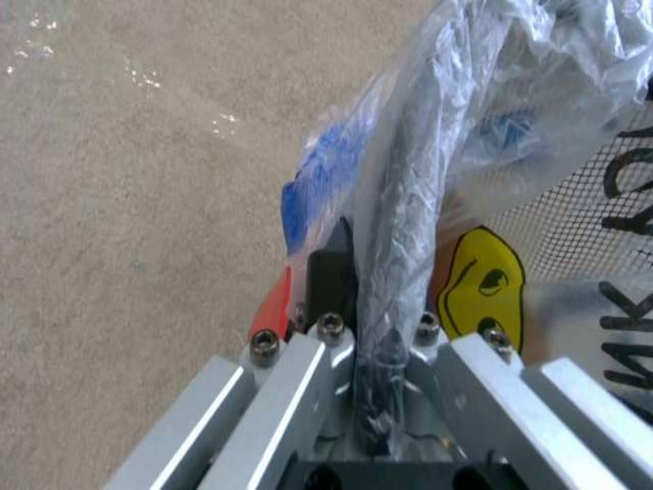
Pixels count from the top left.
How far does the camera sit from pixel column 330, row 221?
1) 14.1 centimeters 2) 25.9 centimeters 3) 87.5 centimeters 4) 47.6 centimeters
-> 1
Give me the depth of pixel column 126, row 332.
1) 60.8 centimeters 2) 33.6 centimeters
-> 2
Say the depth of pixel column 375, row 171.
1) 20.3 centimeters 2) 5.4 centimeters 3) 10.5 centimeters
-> 3
